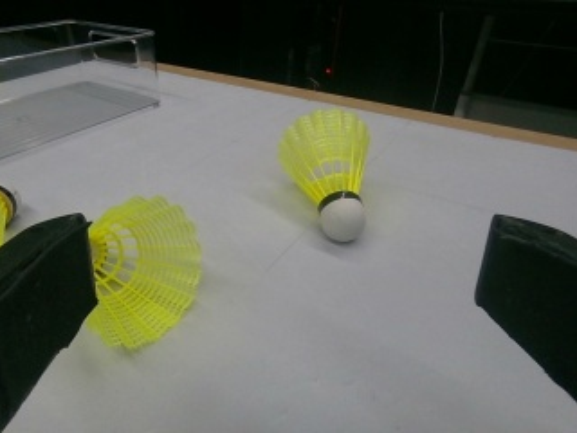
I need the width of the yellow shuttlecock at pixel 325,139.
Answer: approximately 49 millimetres
